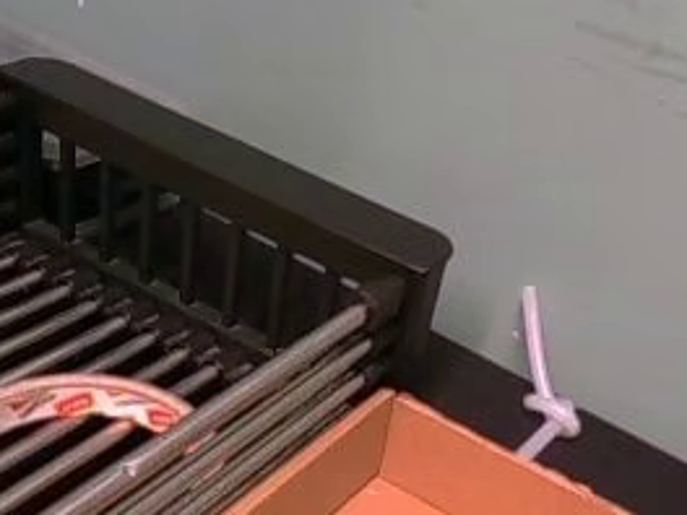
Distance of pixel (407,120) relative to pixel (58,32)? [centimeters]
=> 22.2 centimeters.
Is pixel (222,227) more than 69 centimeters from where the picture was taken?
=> No.
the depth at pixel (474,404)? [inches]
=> 17.5 inches.
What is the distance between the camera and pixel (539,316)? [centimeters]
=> 45.7 centimeters.
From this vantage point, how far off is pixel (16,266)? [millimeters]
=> 471 millimeters.
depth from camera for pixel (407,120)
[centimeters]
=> 46.6 centimeters.
